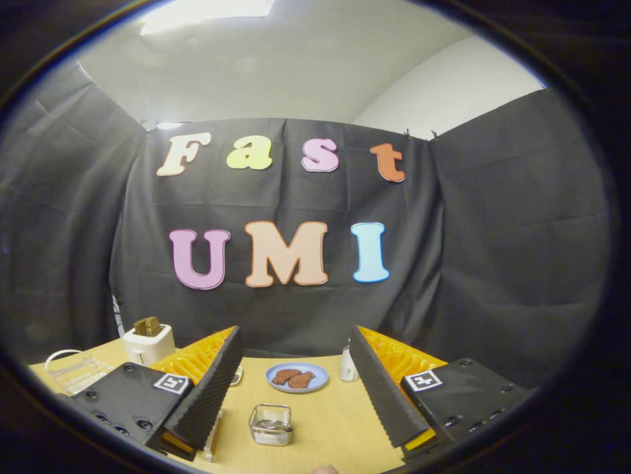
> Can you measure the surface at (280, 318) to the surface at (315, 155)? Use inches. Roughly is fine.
Estimated: 38 inches.
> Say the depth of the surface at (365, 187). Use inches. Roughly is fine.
That's 43 inches.
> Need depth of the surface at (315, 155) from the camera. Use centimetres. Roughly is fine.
I'd estimate 110 centimetres.
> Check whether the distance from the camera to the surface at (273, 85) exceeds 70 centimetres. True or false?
true
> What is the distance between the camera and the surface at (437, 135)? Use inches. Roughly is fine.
I'd say 43 inches.
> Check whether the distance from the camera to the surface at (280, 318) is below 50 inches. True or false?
true
